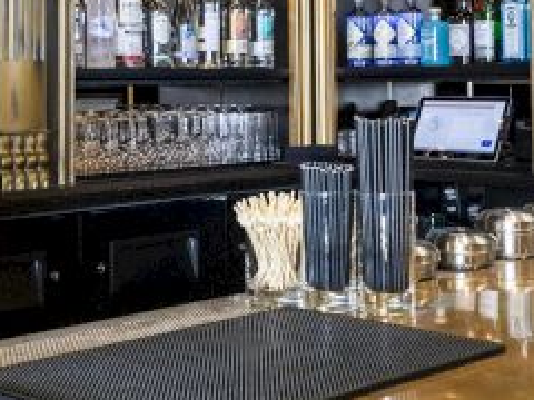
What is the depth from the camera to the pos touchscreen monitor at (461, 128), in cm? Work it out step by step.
Edges: (413, 125), (506, 130)
True size across the line of sight ≈ 30.6 cm
Apparent size = √((506 − 413)² + (130 − 125)²) = 93 px
Focal length ≈ 1140 px
Distance = focal length × true size / apparent size = 1140 × 30.6 / 93 = 375.1 cm
